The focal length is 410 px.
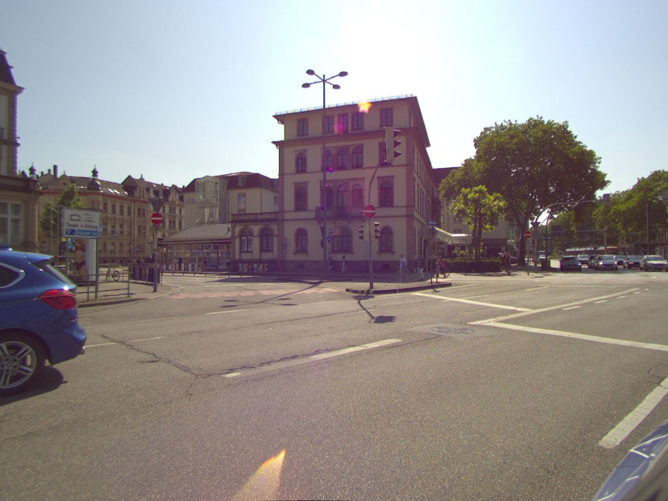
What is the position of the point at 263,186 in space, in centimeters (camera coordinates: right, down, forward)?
(-1275, -1106, 7414)

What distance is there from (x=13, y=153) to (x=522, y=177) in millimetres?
54371

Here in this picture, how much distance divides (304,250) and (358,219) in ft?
20.9

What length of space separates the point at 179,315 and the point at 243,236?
34801 millimetres

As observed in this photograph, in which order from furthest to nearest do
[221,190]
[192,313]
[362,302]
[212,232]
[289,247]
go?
1. [221,190]
2. [212,232]
3. [289,247]
4. [362,302]
5. [192,313]

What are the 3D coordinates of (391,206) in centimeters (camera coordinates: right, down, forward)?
(538, -396, 3933)

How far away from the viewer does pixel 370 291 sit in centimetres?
1770

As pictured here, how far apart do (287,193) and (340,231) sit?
27.7 feet

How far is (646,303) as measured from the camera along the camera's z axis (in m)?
12.5

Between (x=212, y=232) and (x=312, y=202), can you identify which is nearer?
(x=312, y=202)

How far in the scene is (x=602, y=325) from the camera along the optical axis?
860 centimetres

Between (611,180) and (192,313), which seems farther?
(611,180)

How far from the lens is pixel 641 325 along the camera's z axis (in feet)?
28.4

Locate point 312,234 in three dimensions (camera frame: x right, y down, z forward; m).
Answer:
(-2.24, -1.51, 41.70)

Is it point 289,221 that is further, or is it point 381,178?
point 289,221

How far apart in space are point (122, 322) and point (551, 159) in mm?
58732

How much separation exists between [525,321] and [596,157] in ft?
171

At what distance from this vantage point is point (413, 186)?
3873 cm

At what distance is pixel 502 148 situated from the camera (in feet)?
180

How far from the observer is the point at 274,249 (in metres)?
43.6

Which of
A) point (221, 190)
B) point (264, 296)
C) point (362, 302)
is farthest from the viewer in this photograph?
point (221, 190)

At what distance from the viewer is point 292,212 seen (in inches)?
1666

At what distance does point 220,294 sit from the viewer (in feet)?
61.2
